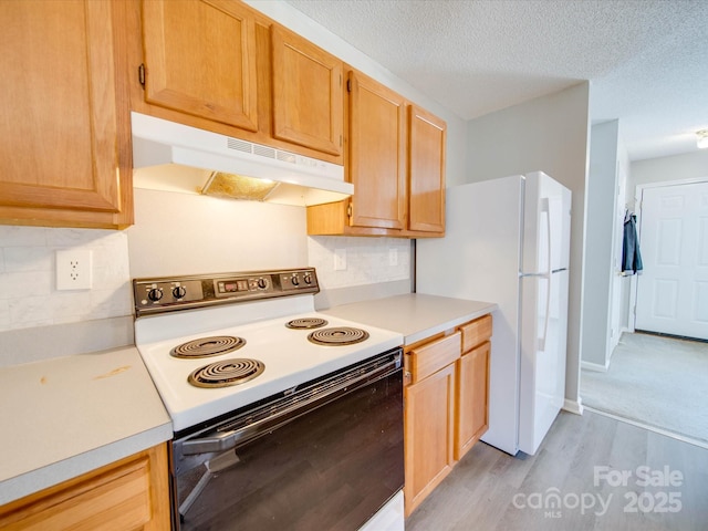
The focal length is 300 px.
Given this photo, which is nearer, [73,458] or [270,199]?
[73,458]

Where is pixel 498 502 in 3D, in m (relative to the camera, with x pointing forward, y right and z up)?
(1.49, 0.72, -1.18)

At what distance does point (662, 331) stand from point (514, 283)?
4.06m

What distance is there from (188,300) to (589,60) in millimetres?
2647

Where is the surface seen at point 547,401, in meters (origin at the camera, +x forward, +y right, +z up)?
(1.90, 1.23, -0.86)

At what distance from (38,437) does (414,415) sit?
3.71ft

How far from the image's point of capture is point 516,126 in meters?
2.50

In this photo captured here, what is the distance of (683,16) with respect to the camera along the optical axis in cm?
151

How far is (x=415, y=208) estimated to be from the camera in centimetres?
175

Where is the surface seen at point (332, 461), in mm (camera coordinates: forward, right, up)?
(904, -65, -594)

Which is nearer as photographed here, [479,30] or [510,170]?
[479,30]

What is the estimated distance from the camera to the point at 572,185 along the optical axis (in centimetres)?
221

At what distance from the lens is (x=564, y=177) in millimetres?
2246

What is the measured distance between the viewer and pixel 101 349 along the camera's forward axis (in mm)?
1009

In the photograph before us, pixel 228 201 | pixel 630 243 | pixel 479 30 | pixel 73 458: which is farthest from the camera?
pixel 630 243

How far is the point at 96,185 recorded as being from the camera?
2.57 ft

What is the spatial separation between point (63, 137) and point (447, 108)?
8.62 feet

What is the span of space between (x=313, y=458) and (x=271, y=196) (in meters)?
1.04

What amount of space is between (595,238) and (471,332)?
7.38 ft

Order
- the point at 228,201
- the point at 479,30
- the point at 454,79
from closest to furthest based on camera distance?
the point at 228,201 < the point at 479,30 < the point at 454,79

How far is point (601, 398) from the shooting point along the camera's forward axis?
2.47 metres

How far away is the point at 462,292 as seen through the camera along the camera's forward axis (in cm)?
193

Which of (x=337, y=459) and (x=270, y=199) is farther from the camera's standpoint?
(x=270, y=199)
